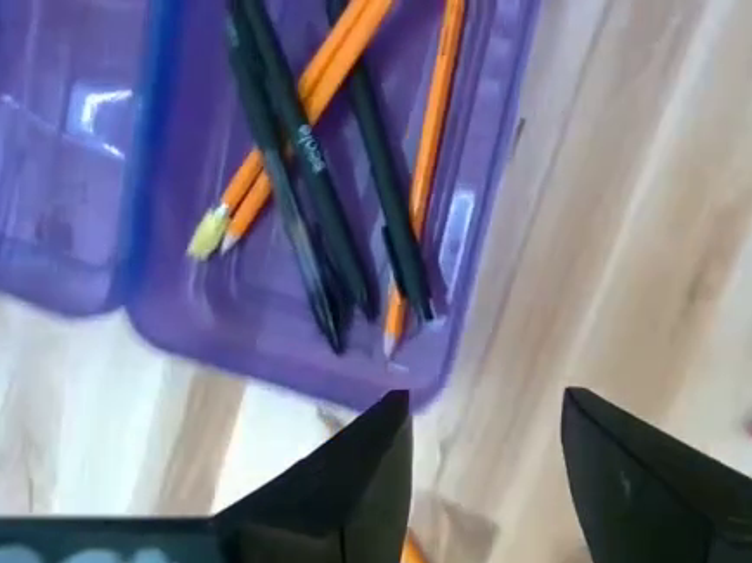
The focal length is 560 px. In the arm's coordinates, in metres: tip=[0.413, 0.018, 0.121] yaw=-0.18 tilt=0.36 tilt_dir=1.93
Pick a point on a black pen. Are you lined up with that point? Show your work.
Black pen: at (335, 227)
Where the gripper would land: (523, 351)
Gap right in the picture ≈ -0.072 m
Gap up in the picture ≈ 0.051 m
Picture right, in the arm's axes = (cos(yaw), sin(yaw)) = (cos(-0.18), sin(-0.18)) = (0.984, -0.179)
Picture up, in the arm's axes = (-sin(yaw), cos(yaw)) = (0.179, 0.984)
Move = gap right × picture right + gap up × picture up = -0.072 × (0.984, -0.179) + 0.051 × (0.179, 0.984) = (-0.062, 0.063) m
Goal = tip + move = (0.413, 0.018) + (-0.062, 0.063) = (0.351, 0.081) m
Length of the move = √((-0.062)² + 0.063²) = 0.088 m
Lined up (within 0.02 m)? 0.088 ≥ 0.02, so no
